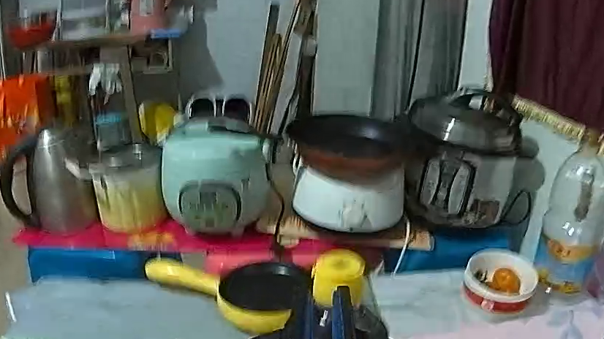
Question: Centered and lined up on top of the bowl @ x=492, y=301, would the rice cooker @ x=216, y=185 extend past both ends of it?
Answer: yes

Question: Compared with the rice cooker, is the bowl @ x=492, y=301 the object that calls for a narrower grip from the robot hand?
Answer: yes

